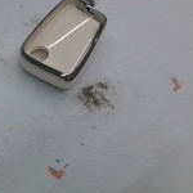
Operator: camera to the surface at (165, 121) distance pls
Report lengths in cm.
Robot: 18.0 centimetres
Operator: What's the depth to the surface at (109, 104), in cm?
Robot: 17.8 centimetres
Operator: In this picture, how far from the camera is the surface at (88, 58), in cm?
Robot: 18.5 centimetres
